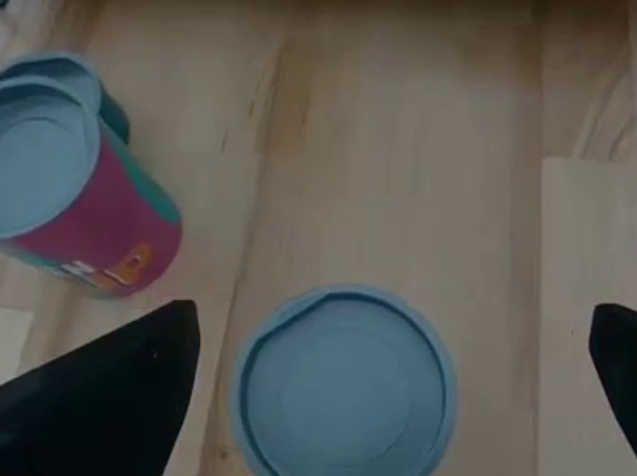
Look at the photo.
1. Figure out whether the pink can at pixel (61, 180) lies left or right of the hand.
left
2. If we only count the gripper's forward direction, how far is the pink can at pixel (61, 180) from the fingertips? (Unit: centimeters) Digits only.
9.4
